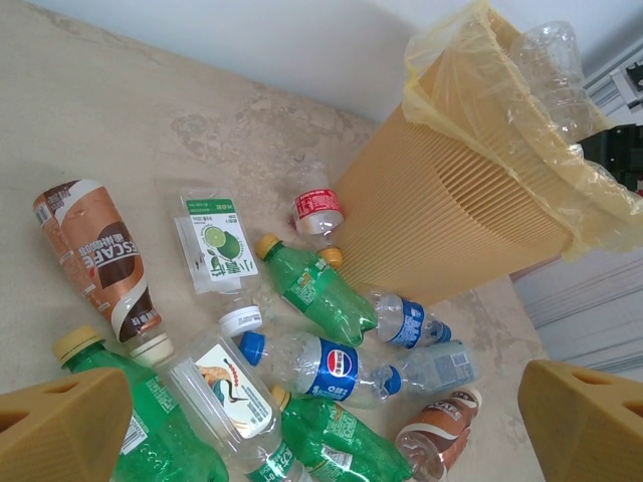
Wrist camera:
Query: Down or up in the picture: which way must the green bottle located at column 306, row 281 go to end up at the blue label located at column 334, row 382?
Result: down
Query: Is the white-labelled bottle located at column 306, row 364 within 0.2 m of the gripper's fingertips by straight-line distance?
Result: nope
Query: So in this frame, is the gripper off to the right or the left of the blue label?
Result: left
